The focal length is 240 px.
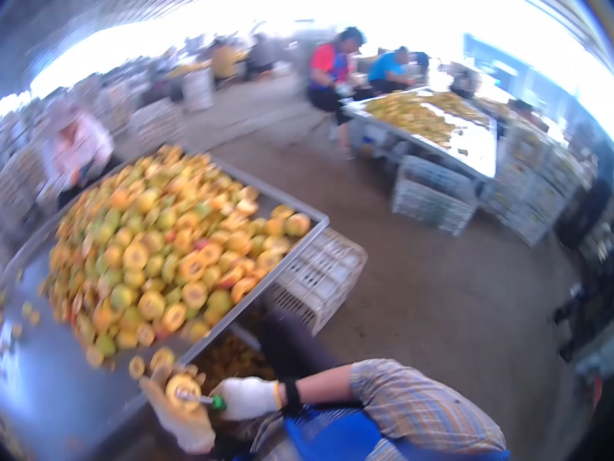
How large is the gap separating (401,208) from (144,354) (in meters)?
1.458

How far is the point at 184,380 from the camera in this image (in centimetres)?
28.5

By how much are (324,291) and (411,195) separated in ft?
2.945

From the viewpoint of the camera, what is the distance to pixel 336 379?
0.340 metres

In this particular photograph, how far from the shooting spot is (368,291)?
3.503 ft

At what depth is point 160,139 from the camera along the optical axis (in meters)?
1.291

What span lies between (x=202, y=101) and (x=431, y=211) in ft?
9.388

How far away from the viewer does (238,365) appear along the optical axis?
62.8cm

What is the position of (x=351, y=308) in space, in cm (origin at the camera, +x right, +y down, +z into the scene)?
(19.6, 33.8, 97.8)

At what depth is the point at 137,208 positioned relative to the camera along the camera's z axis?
572mm

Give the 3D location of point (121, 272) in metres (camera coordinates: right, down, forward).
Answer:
(-0.470, 0.109, 0.458)

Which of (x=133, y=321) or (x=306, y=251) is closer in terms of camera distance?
(x=133, y=321)

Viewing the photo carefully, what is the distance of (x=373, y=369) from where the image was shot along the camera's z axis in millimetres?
326

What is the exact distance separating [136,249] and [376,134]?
1.799 meters

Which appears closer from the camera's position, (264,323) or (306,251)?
(264,323)

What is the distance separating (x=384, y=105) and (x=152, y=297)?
1.632 m

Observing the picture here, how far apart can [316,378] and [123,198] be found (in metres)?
0.726

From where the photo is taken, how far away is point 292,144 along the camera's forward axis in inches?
85.48

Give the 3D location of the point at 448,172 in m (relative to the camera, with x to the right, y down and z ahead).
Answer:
(0.994, -0.396, 1.402)

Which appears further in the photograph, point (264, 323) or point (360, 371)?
point (264, 323)

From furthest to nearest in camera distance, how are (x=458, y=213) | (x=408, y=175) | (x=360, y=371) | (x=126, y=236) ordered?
(x=408, y=175), (x=458, y=213), (x=126, y=236), (x=360, y=371)

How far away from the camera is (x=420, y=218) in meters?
1.354

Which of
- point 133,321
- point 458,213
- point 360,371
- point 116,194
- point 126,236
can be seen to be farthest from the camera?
point 458,213
